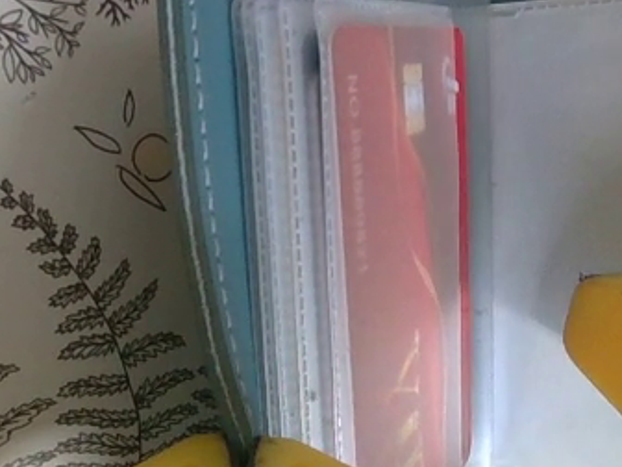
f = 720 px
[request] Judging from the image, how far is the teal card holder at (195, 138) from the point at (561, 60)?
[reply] Best guess: 7.9 cm.
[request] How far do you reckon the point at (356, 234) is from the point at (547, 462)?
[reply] I'd say 8.0 cm.
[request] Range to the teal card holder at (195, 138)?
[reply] About 8.1 cm.
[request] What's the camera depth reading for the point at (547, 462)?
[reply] Estimated at 15.3 cm.
